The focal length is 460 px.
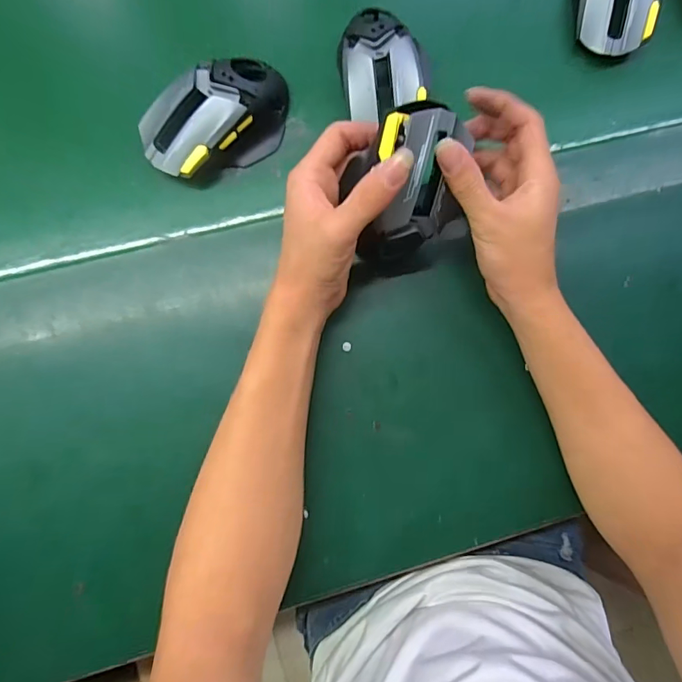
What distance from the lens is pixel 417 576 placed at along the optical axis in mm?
430

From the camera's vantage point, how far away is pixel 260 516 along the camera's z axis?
1.020 ft

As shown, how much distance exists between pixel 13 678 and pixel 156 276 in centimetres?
31.6

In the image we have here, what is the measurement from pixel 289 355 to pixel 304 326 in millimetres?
22

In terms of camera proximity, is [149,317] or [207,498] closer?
[207,498]

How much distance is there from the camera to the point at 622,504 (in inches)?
12.00

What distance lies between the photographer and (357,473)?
1.212ft

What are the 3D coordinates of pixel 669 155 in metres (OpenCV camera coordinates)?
(0.290, -0.164, 0.379)

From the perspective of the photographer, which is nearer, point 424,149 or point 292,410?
point 424,149

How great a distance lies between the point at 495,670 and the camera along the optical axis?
31.3 centimetres

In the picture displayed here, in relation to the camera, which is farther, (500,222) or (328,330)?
(328,330)

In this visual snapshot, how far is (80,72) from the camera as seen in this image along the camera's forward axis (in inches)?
39.32

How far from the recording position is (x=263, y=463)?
319 mm

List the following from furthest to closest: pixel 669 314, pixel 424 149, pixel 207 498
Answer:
pixel 669 314 > pixel 207 498 > pixel 424 149

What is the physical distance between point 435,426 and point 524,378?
0.266 ft

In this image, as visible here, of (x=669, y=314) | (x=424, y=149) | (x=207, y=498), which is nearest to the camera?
(x=424, y=149)

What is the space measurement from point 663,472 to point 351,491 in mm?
230

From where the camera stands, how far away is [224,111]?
0.36m

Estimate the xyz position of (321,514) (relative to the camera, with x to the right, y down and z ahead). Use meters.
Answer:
(-0.014, 0.138, 0.368)

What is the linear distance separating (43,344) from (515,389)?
0.36 meters

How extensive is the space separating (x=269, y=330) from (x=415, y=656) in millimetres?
287

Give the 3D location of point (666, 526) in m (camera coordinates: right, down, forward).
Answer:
(0.220, 0.125, 0.279)

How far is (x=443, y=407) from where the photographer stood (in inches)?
14.41
